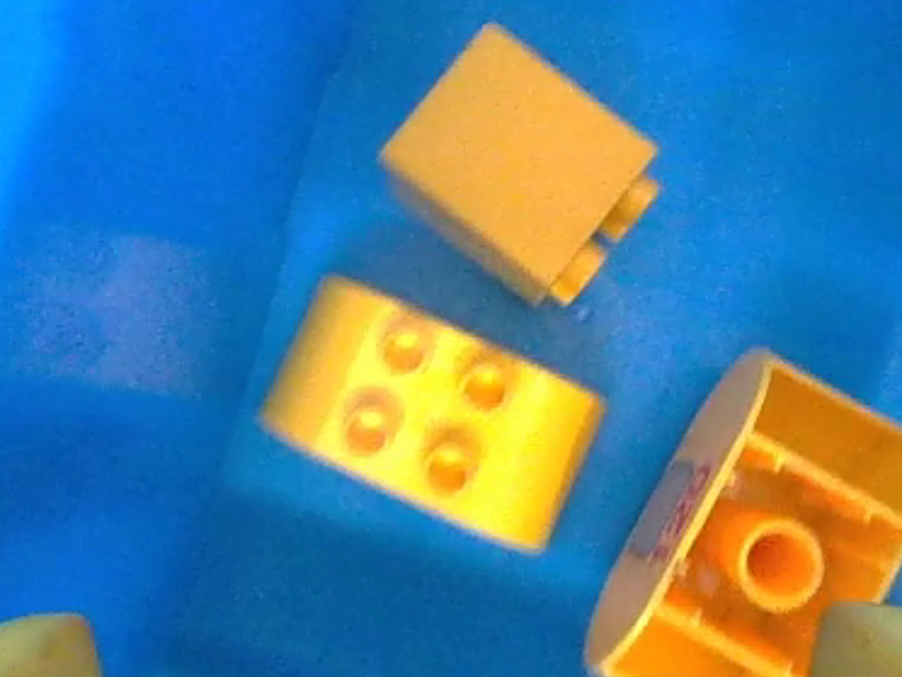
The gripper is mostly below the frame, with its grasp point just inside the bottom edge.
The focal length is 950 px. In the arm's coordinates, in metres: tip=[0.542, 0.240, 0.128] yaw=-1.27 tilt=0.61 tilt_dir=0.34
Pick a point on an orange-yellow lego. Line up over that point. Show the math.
Orange-yellow lego: pixel (391, 394)
Going straight down, the gripper lands at: (468, 557)
Gap right in the picture ≈ -0.013 m
Gap up in the picture ≈ 0.031 m
Picture right, in the arm's axes = (cos(yaw), sin(yaw)) = (cos(-1.27), sin(-1.27)) = (0.296, -0.955)
Picture up, in the arm's axes = (-sin(yaw), cos(yaw)) = (0.955, 0.296)
Move = gap right * picture right + gap up * picture up = -0.013 * (0.296, -0.955) + 0.031 * (0.955, 0.296) = (0.026, 0.022) m
New position = tip + move = (0.542, 0.240) + (0.026, 0.022) = (0.568, 0.262) m
Length of the move = sqrt(0.026^2 + 0.022^2) = 0.034 m
Lined up before the move (within 0.02 m)? 0.034 >= 0.02, so no
